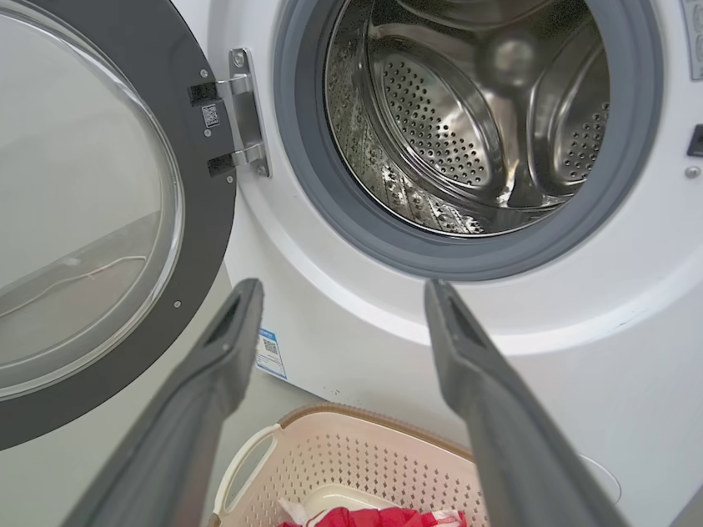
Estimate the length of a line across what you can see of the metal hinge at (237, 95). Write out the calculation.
Real size ≈ 12.4 cm
Edge pixels: (230, 52), (249, 166)
Size in the image = √((249 − 230)² + (166 − 52)²) = 116 px
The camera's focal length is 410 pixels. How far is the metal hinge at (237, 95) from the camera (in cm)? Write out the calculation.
Depth = focal length × real size ÷ size in the image = 410 × 12.4 ÷ 116 = 43.8 cm
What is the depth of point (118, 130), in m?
0.37
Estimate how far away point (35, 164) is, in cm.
33.0
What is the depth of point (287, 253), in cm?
54.7
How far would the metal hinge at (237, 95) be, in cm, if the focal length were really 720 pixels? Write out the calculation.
Depth = focal length × real size ÷ size in the image = 720 × 12.4 ÷ 116 = 77.0 cm
